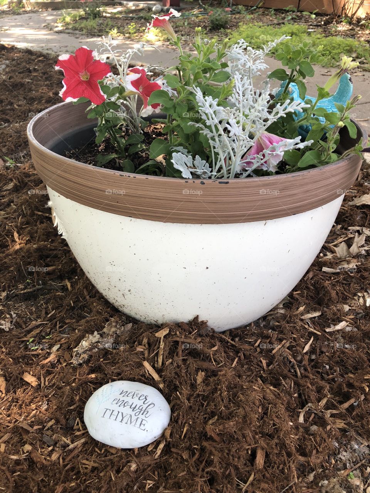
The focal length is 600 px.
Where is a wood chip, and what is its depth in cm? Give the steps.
Position in the image: (152, 373)
Opposite edges: (144, 361), (163, 387)
Size in pixels = √((163 - 144)² + (387 - 361)²) = 32 px
Physical size ≈ 4.0 cm
Depth = focal length × physical size / size in pixels = 600 × 4.0 / 32 = 75.0 cm
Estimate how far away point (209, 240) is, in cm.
64.6
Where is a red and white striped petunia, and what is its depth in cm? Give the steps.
Position in the image: (82, 76)
Opposite edges: (76, 49), (94, 104)
Size in pixels = √((94 - 76)² + (104 - 49)²) = 58 px
Physical size ≈ 6.4 cm
Depth = focal length × physical size / size in pixels = 600 × 6.4 / 58 = 66.2 cm
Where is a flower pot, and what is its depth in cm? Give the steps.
Position in the image: (186, 228)
Opposite edges: (52, 204), (317, 253)
Size in pixels = √((317 - 52)² + (253 - 204)²) = 269 px
Physical size ≈ 30.4 cm
Depth = focal length × physical size / size in pixels = 600 × 30.4 / 269 = 67.8 cm
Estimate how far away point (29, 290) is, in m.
0.921
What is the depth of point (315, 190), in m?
0.646
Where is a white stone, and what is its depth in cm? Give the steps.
Position in the image: (126, 415)
Opposite edges: (83, 415), (170, 413)
Size in pixels = √((170 - 83)² + (415 - 413)²) = 87 px
Physical size ≈ 9.9 cm
Depth = focal length × physical size / size in pixels = 600 × 9.9 / 87 = 68.3 cm
